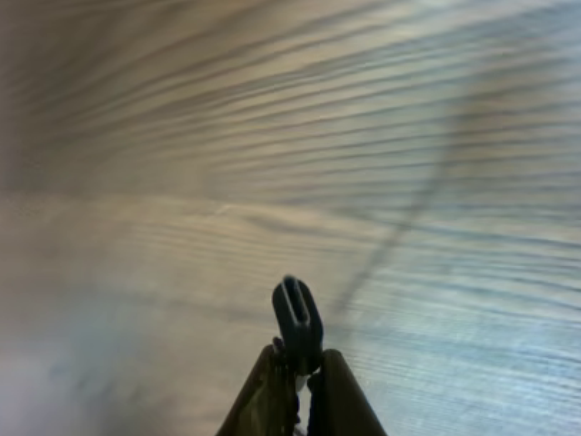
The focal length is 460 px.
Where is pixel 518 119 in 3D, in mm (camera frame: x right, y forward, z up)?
(104, 203, 45)

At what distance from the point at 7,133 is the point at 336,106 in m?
0.266

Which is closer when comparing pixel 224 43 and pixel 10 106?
pixel 224 43

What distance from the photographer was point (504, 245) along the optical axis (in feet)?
0.733

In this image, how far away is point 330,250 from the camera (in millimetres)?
268

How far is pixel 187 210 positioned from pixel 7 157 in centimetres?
16.9

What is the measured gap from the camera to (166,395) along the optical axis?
1.221 feet

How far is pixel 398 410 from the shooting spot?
0.925 ft

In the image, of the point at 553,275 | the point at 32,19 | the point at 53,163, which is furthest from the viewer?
the point at 53,163

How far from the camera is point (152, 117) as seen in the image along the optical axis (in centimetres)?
29.4

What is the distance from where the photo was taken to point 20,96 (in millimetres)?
339

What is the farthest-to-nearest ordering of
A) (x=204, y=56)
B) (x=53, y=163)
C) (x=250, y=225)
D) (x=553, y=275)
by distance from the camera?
1. (x=53, y=163)
2. (x=250, y=225)
3. (x=204, y=56)
4. (x=553, y=275)

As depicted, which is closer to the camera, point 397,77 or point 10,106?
point 397,77

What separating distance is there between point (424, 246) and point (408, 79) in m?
0.086

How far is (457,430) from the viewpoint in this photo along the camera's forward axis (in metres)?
0.268

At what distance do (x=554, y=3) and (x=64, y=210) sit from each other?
340mm

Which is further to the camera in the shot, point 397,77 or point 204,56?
point 204,56

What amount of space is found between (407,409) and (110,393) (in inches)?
10.13

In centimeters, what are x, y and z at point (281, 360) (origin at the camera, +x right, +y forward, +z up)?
(-0.1, 8.5, -2.6)

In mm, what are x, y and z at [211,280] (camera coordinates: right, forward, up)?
(-52, 314, -42)

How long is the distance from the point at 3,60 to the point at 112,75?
10.2 cm

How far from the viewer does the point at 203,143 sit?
0.928 ft

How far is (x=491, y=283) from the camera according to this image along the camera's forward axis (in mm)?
233
